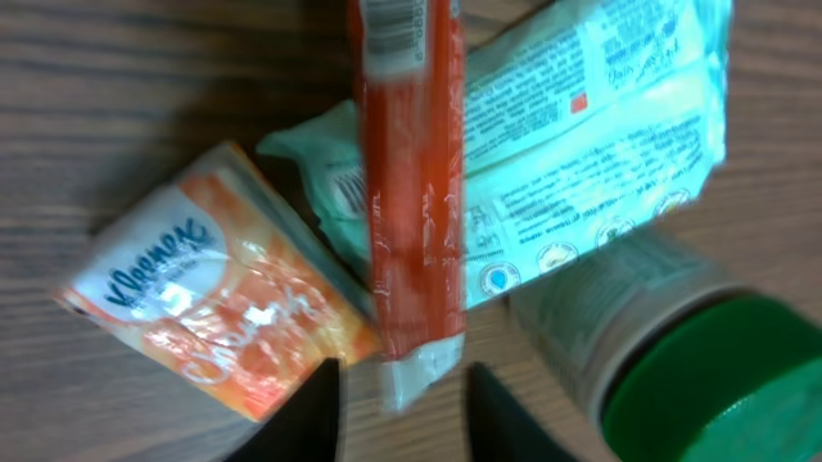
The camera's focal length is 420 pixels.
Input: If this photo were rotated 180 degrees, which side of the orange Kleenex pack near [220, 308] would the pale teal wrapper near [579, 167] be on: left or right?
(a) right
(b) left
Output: b
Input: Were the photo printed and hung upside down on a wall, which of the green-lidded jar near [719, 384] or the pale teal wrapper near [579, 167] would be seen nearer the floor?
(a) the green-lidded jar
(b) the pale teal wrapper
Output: b
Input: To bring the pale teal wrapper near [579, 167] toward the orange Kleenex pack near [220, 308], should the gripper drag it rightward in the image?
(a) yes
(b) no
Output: b
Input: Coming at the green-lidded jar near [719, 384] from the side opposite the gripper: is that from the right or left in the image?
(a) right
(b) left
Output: a
